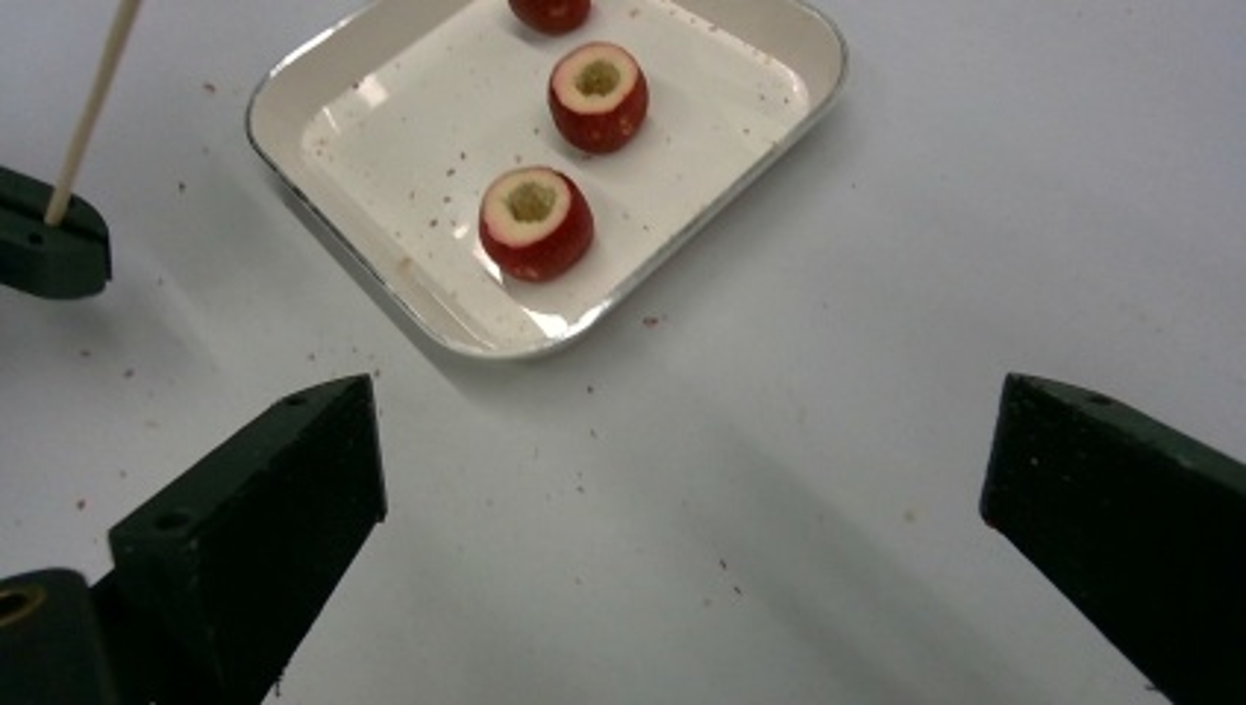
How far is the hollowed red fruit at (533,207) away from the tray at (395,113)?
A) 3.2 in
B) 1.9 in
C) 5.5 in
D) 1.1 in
A)
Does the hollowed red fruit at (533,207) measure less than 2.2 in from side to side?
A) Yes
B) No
A)
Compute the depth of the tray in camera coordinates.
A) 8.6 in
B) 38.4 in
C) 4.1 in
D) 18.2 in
A)
